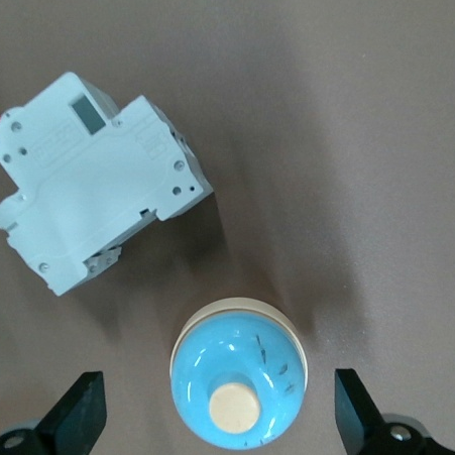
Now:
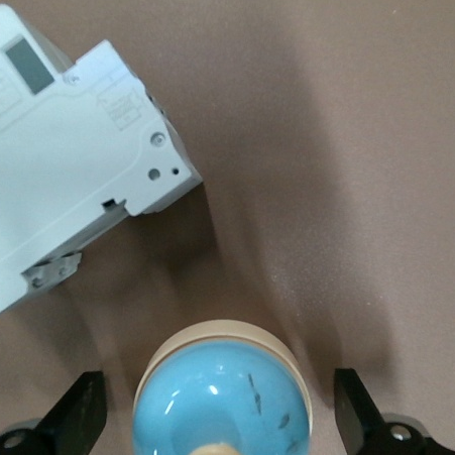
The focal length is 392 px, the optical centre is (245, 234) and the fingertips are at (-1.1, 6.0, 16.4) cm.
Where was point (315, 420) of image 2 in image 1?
[310, 376]
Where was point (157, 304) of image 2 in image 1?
[180, 285]
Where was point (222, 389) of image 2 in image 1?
[237, 347]
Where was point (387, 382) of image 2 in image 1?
[364, 346]
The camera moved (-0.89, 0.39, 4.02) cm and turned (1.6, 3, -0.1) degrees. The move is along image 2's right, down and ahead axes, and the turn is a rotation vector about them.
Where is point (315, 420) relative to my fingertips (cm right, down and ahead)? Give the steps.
Same point in image 1: (310, 376)
Lens distortion: small
Corrected for the turn = (310, 376) rotated by (-1.6, -3, 0.1) degrees = (289, 388)
Parallax in y = 388 − 420 = -32 px
Pixels from centre = 388 − 234 = 154 px
Depth = (focal length × move down − pixels from centre × move ahead) ÷ parallax = (392 × 0.39 − 154 × 4.02) ÷ (-32) = (152.88 − 619.08) ÷ (-32) = -466.2 ÷ (-32) = 14.6 cm
Right of the camera = (x − centre x) × depth ÷ focal length = (315 − 245) × 14.6 ÷ 392 = 2.6 cm
Down from the camera = (y − centre y) × depth ÷ focal length = (420 − 234) × 14.6 ÷ 392 = 6.9 cm
From the fingertips = (right, down, depth) − fingertips = (2.6, 6.9, 14.6) − (-1.1, 6.0, 16.4) = (3.7, 0.9, -1.8) cm
Is that point where the fingertips would close? maybe
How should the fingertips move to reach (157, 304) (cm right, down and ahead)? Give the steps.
Same point in image 1: (180, 285)
Lens distortion: small
Corrected for the turn = (180, 285) rotated by (-1.6, -3, 0.1) degrees = (158, 297)
Parallax in y = 297 − 304 = -7 px, too small to triangulate
Depth by eye ≈ 14.4 cm
Right of the camera = (x − centre x) × depth ÷ focal length = (157 − 245) × 14.4 ÷ 392 = -3.2 cm
Down from the camera = (y − centre y) × depth ÷ focal length = (304 − 234) × 14.4 ÷ 392 = 2.6 cm
From the fingertips = (right, down, depth) − fingertips = (-3.2, 2.6, 14.4) − (-1.1, 6.0, 16.4) = (-2.1, -3.4, -2.0) cm
Is that point where the fingertips would close? no
